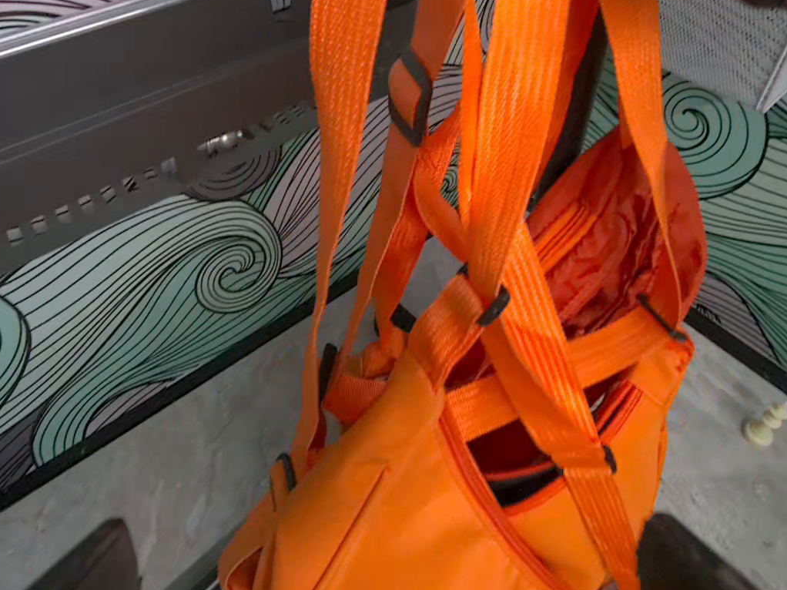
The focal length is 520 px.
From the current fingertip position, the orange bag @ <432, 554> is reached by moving 1.0 in right, 6.9 in down and 4.4 in forward.
